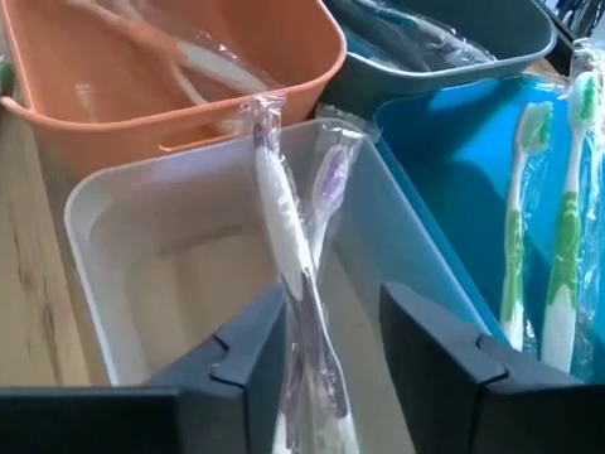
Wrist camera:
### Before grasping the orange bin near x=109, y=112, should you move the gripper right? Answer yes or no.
No.

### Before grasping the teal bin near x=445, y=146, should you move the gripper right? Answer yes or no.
Yes.

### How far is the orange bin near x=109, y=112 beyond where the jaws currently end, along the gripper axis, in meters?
About 0.147 m.

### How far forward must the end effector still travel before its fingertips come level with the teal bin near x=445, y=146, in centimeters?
Still 16.6 cm.

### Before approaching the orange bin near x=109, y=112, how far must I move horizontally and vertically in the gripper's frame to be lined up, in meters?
Move the gripper 0.122 m to the left and 0.035 m up.

